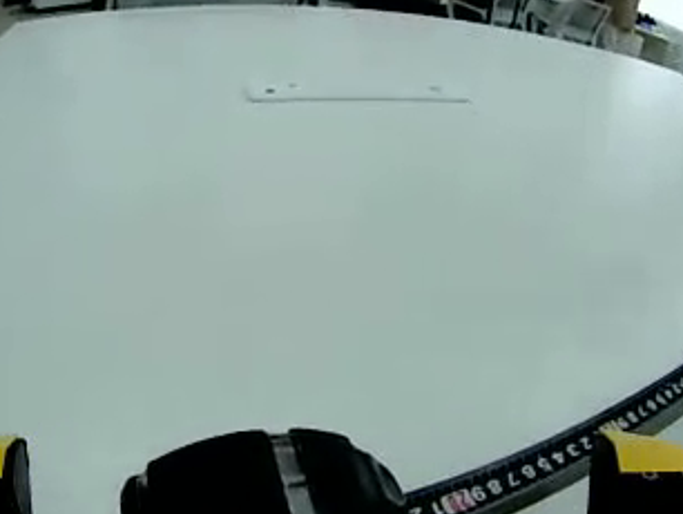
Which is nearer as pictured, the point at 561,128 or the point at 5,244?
the point at 5,244

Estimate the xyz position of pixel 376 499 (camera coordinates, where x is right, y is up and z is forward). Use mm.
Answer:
(10, -69, 122)

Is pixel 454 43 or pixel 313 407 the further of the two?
pixel 454 43

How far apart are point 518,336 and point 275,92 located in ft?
1.256

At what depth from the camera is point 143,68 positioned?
548mm

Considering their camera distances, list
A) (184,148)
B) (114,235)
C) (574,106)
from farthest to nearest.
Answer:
(574,106) → (184,148) → (114,235)

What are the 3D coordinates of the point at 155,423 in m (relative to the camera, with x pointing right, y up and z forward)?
(-0.087, -0.080, 0.202)

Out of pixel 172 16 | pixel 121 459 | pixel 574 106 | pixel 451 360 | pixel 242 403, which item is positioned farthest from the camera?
pixel 172 16

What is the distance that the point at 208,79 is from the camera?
53.0 centimetres

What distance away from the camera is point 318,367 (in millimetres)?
240

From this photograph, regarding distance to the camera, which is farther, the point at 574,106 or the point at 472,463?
the point at 574,106

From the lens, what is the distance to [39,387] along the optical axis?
201mm

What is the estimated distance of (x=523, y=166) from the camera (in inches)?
17.29

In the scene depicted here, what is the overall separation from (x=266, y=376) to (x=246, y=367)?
0.45 inches

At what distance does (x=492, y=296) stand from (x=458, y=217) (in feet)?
0.273

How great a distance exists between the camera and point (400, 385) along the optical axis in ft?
0.777

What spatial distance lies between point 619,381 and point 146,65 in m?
0.621

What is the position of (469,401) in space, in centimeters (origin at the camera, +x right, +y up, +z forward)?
(6.6, -7.5, 23.2)

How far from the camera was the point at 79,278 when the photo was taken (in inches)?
10.36

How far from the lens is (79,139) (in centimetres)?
39.0

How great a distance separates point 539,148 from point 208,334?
0.404 meters

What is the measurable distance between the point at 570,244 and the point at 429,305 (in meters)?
0.149

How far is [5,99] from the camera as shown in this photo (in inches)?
17.70
